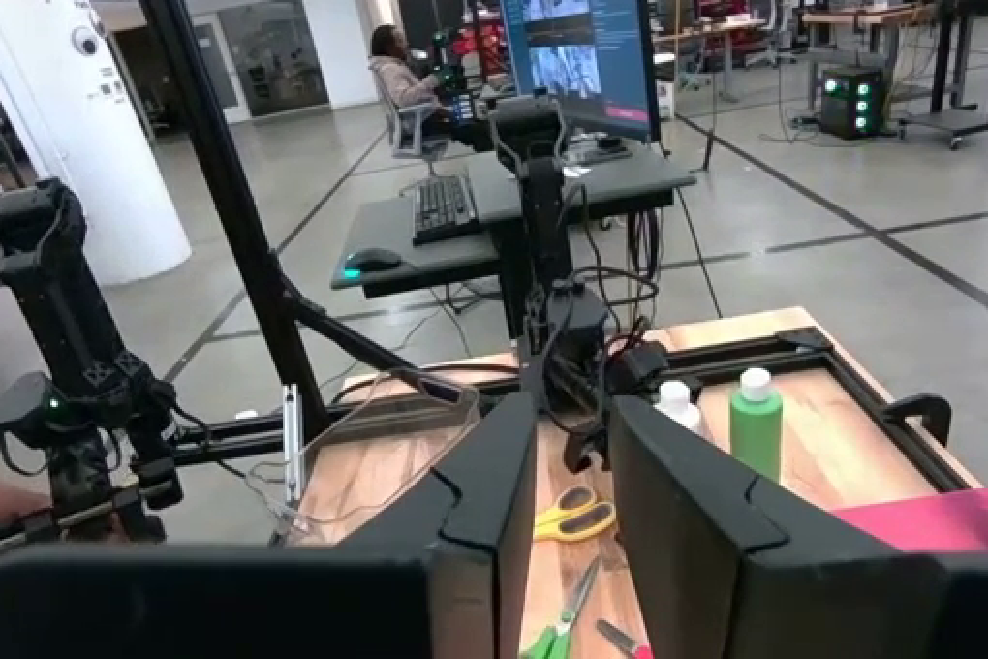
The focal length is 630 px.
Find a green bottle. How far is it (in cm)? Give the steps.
Location: (754, 400)
Opposite edges: (731, 425), (781, 425)
Size in pixels = 781 − 731 = 50 px
Physical size ≈ 4.7 cm
Depth = focal length × physical size ÷ size in pixels = 630 × 4.7 ÷ 50 = 59.2 cm
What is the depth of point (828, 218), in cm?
377.2
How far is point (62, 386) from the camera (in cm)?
67.9
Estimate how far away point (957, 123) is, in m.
4.821
